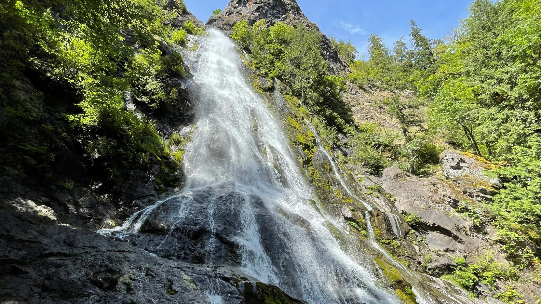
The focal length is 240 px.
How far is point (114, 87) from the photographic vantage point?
30.6 feet

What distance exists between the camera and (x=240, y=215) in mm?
8792

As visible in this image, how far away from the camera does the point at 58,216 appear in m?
6.74

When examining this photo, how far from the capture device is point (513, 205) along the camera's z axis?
35.1ft

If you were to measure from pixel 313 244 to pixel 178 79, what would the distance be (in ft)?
48.1

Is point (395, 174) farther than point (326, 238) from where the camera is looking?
Yes

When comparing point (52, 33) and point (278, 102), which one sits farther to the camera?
point (278, 102)

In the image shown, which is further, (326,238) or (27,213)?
(326,238)

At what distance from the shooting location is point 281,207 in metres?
10.6

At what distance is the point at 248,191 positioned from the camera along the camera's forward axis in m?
11.1

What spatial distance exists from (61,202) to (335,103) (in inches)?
963

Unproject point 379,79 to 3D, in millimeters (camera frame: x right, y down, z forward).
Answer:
(17177, -11500, 38632)

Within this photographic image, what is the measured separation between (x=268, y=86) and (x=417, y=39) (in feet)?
93.4

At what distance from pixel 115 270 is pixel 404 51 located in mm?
48471

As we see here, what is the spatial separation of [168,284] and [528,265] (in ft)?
46.0

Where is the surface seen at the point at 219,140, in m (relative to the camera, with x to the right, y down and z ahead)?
(-3.15, -0.72, 14.39)

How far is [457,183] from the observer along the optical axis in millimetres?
13910

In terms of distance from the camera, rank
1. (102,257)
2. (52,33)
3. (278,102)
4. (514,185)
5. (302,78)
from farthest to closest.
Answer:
(302,78), (278,102), (514,185), (52,33), (102,257)

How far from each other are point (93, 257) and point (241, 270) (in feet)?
12.2

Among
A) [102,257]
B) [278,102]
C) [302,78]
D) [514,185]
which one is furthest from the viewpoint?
[302,78]

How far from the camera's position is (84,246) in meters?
5.05

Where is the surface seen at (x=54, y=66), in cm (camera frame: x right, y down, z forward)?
(-811, -320, 862)

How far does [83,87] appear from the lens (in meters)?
8.88
